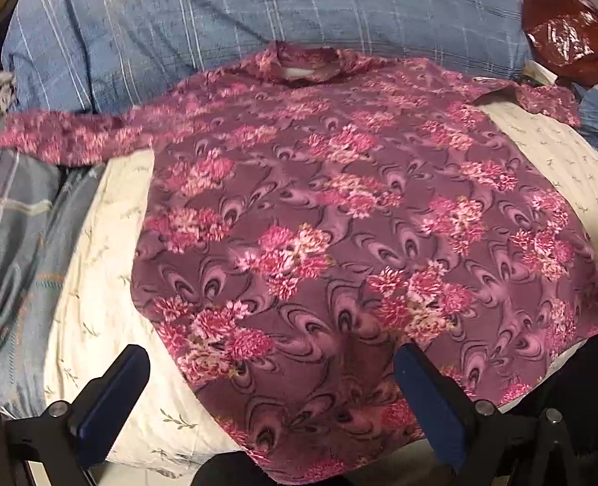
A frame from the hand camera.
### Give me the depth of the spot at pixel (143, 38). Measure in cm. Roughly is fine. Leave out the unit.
34

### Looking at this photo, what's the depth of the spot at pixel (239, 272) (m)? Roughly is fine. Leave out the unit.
0.19

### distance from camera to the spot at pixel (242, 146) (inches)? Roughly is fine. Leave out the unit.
11

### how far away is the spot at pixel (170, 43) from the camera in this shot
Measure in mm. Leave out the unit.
361

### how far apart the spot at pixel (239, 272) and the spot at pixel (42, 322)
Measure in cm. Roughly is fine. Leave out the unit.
23

